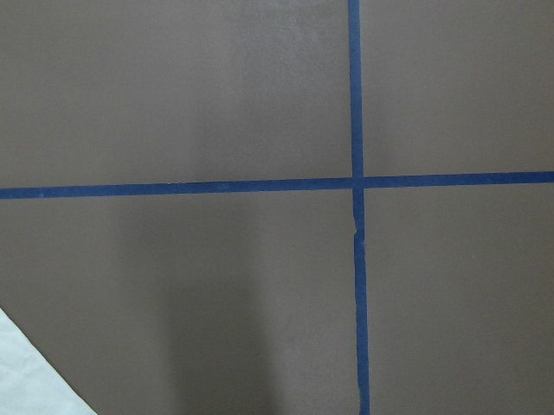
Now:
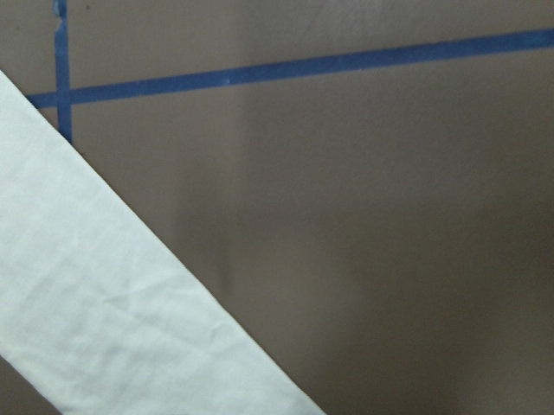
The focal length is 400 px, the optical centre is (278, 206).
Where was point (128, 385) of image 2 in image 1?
out of view
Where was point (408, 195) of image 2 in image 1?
[150, 275]
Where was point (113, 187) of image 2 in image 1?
out of view
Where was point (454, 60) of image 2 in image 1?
[179, 195]
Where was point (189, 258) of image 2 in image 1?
[12, 311]
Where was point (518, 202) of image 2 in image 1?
[211, 282]
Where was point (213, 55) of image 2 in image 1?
[33, 178]
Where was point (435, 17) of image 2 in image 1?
[169, 169]
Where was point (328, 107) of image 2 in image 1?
[105, 218]
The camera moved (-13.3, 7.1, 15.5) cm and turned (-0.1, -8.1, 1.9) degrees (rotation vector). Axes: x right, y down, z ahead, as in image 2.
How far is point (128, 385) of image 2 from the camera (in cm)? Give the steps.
In image 1: out of view, so can't triangulate
Estimated depth: about 24.7 cm
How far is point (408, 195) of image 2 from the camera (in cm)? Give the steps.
In image 1: (150, 275)
Lens distortion: small
With the camera's turn undone = (150, 275) rotated by (0.1, 8.1, -1.9) degrees = (212, 275)
Parallax in x = 212 - 408 = -196 px
Pixels from centre = 212 - 278 = -66 px
Depth = (focal length * move right - pixels from centre * move ahead) / parallax = (400 * (-13.3) - (-66) * 15.5) / (-196) = (-5320 - (-1023)) / (-196) = -4297 / (-196) = 21.9 cm
